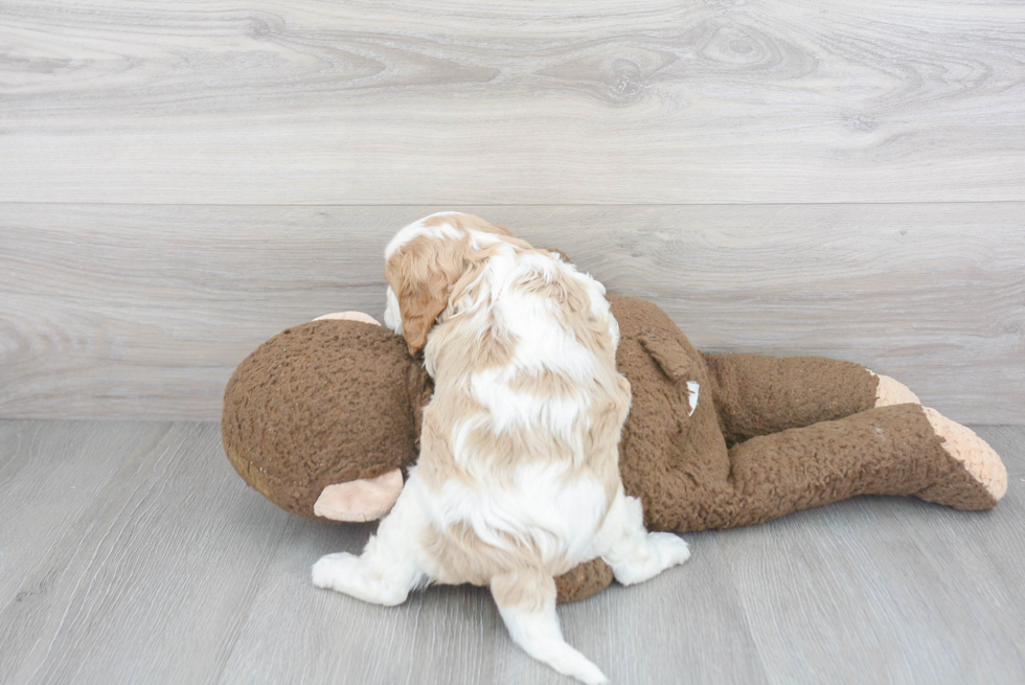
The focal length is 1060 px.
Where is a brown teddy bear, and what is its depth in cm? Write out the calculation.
Pixel: (667, 448)
Opposite edges: (228, 410), (1000, 460)
Size in the image = sqrt((1000 - 228)**2 + (460 - 410)**2) = 774 px
Physical size ~ 60.0 cm
Depth = focal length * physical size / size in the image = 1060 * 60.0 / 774 = 82.2 cm
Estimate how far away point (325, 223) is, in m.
0.94
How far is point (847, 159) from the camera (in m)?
0.90
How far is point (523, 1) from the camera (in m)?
0.87
